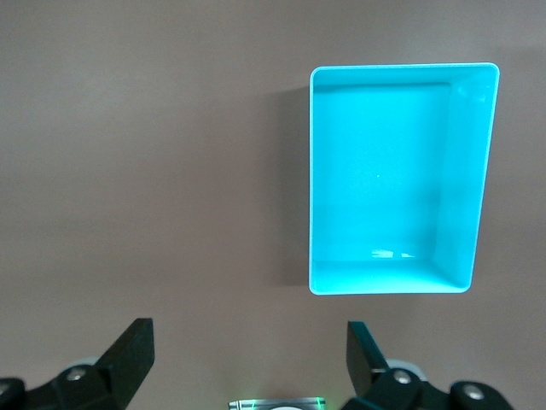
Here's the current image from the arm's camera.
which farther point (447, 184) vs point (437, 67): point (447, 184)
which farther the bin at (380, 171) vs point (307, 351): point (307, 351)
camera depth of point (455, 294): 0.607 m
